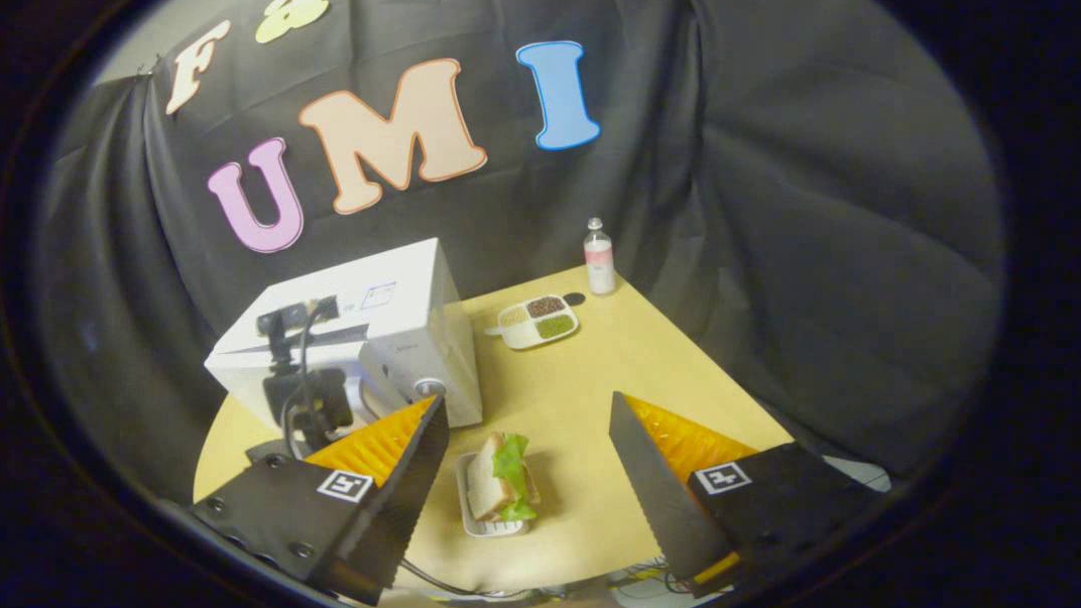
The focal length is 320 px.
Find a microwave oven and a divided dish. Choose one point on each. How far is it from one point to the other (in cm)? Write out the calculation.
Microwave oven: at (382, 320), depth: about 33.8 cm
Divided dish: at (538, 320), depth: about 64.6 cm
Offset in the image plane: about 19.8 cm
Depth offset = 64.6 - 33.8 = 30.8 cm
Distance = sqrt(offset in the image plane^2 + depth offset^2) = sqrt(19.8^2 + 30.8^2) = 36.6 cm
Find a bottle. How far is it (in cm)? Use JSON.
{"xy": [598, 257], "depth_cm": 63.4}
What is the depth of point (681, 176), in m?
0.738
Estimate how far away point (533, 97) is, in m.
0.601
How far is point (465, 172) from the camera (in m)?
0.649
